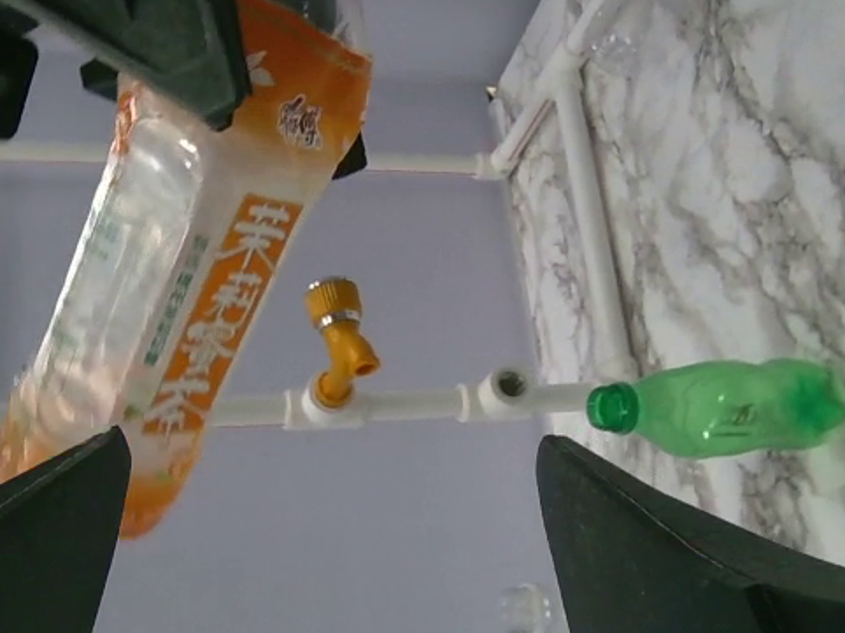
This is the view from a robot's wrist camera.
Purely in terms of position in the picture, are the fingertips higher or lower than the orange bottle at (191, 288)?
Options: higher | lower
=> lower
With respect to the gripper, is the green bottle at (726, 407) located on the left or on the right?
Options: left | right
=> right
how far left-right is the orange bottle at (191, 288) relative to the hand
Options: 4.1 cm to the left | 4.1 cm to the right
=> 4.1 cm to the left
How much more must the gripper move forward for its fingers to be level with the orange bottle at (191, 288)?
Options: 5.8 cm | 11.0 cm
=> 5.8 cm
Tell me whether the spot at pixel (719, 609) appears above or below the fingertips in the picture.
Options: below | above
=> below
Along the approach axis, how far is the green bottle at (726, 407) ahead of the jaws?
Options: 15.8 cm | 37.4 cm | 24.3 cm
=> 15.8 cm
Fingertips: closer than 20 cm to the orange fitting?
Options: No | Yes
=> No
